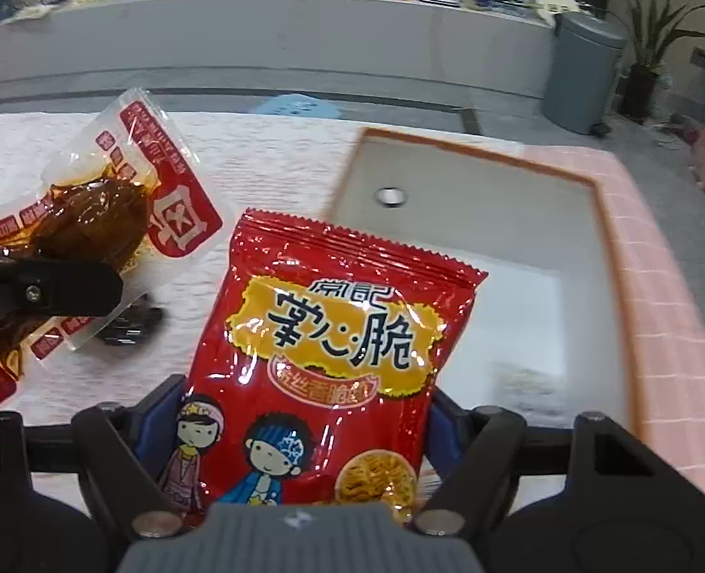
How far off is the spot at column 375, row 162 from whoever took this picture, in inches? 16.6 inches
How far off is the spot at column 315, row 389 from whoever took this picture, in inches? 4.8 inches
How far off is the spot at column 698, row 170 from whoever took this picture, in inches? 57.7 inches
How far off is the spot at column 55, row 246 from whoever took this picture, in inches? 5.5 inches
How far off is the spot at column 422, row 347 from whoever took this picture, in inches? 5.0 inches
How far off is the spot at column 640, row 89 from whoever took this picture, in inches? 64.6 inches
